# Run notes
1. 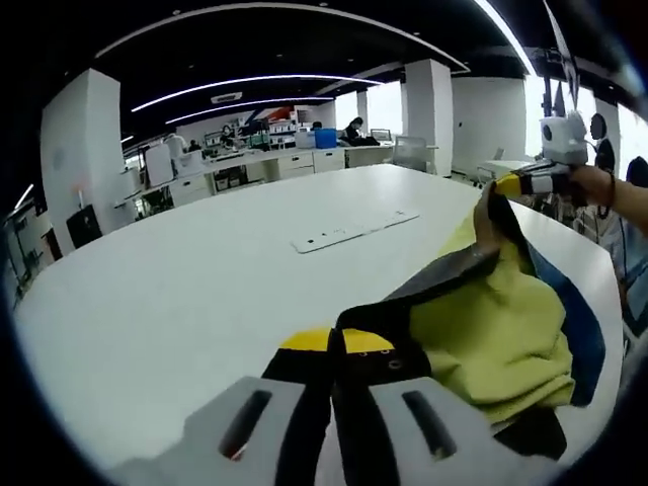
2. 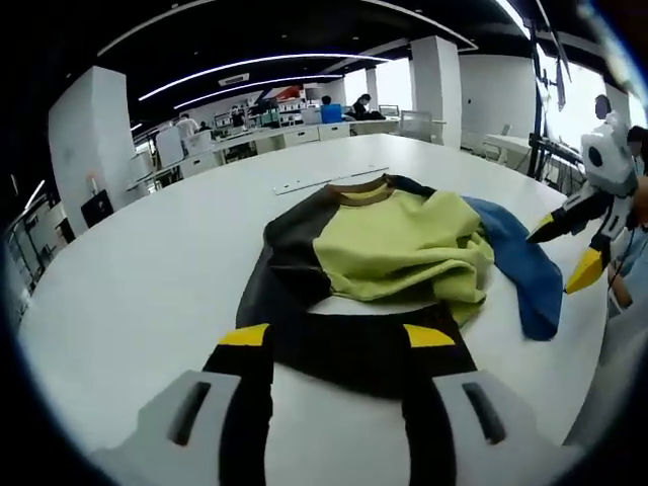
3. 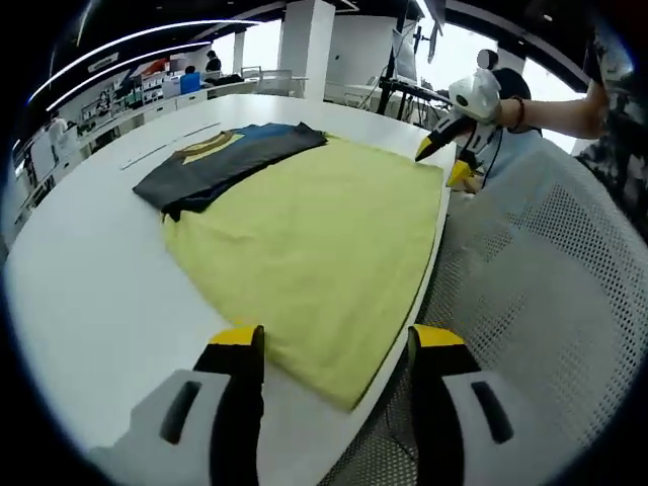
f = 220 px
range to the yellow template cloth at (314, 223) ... 20.5 cm
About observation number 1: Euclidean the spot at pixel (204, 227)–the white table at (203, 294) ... 27.9 cm
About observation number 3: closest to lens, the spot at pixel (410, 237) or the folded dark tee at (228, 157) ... the spot at pixel (410, 237)
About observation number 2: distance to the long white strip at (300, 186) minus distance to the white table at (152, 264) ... 18.9 cm
